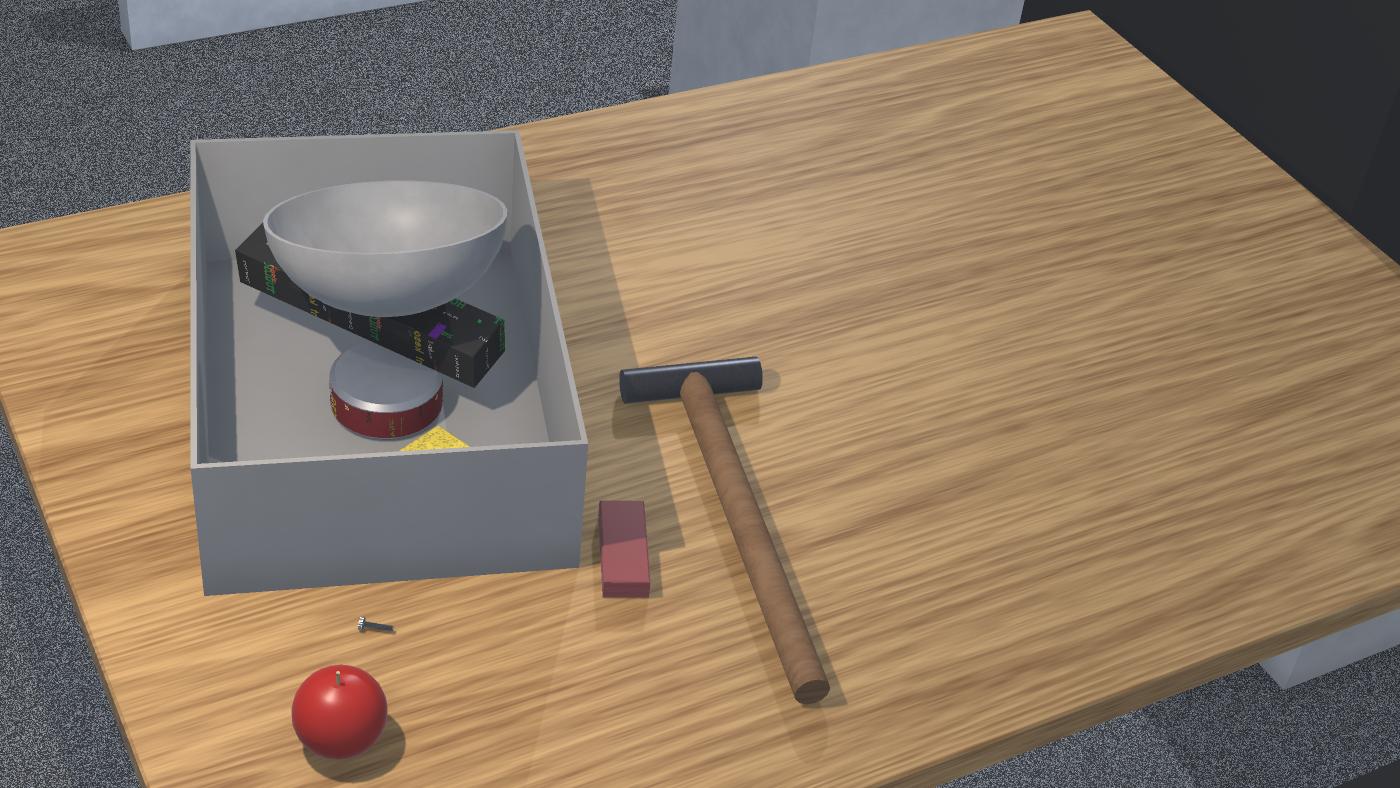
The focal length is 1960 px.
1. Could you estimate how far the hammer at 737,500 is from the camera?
Roughly 4.7 feet from the viewpoint.
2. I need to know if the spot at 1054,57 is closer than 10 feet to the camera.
Yes.
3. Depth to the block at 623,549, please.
I'd estimate 4.6 feet.
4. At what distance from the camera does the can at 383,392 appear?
About 4.8 feet from the camera.
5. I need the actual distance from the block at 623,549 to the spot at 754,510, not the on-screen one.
That's roughly 0.3 feet.
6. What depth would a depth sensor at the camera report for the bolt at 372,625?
Roughly 4.4 feet.
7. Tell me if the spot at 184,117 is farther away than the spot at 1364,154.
Yes.
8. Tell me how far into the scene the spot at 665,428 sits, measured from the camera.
The depth is 5.0 feet.
